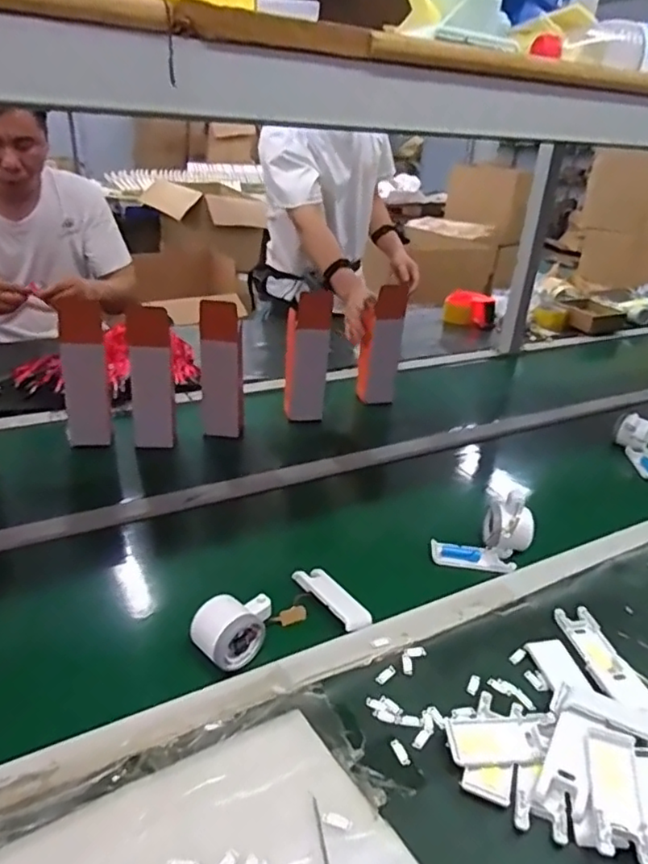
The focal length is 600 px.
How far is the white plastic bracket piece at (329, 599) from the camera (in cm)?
68.9
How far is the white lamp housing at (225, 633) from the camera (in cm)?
61.5
